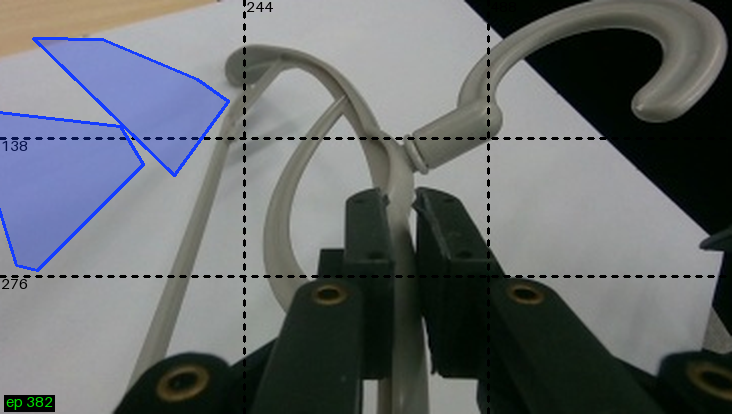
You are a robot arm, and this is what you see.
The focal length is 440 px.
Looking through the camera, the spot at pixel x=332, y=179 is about 31.9 centimetres away.
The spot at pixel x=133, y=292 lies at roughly 23.0 centimetres from the camera.
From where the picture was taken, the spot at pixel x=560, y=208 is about 41.2 centimetres away.
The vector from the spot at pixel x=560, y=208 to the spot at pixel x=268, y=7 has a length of 32.3 centimetres.
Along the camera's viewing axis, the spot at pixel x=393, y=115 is 37.7 centimetres out.
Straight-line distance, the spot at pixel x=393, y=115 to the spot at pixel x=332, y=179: 9.6 centimetres.
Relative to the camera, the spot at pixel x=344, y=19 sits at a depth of 41.3 centimetres.
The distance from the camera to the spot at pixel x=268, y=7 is 37.7 centimetres.
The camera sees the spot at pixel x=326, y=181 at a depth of 31.5 centimetres.
